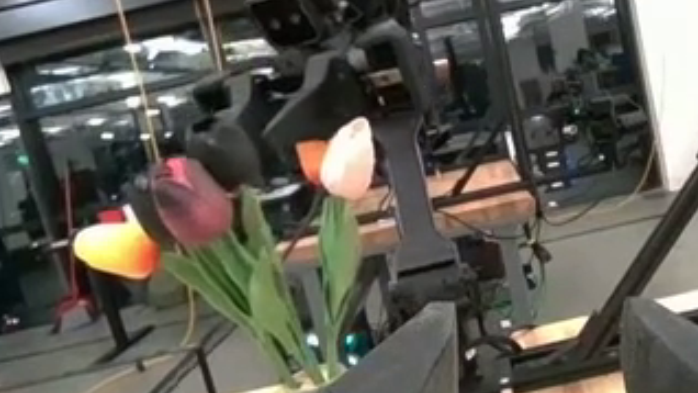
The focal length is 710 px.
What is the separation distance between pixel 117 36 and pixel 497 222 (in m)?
3.54

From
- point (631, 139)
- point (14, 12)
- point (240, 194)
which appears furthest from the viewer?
point (14, 12)

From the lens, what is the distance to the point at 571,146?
7.208 ft

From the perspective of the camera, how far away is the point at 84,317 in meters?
5.11

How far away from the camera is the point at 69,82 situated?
490.6cm

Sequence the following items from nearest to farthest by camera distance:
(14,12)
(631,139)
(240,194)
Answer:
1. (240,194)
2. (631,139)
3. (14,12)

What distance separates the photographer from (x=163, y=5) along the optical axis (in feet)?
15.52

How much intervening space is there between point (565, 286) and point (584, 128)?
1.38m

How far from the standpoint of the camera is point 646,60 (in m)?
4.27

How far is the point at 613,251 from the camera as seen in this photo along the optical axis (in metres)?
3.60

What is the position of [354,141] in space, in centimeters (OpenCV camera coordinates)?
(0.5, -3.2, 42.4)

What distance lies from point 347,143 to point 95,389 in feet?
12.93

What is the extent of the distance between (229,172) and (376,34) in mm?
145

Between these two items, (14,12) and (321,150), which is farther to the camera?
(14,12)

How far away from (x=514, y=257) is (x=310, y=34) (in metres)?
1.65

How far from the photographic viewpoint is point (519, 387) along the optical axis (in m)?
0.72

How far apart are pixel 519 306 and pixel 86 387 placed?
9.134ft

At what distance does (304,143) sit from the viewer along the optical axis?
47.7 centimetres

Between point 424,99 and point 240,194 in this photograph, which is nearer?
point 240,194

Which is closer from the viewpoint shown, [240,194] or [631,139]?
[240,194]

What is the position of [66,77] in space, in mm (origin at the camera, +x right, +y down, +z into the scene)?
(-1747, -749, 4906)

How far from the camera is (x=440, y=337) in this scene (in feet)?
0.29

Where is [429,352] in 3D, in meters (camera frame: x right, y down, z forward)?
(0.010, 0.018, 0.084)
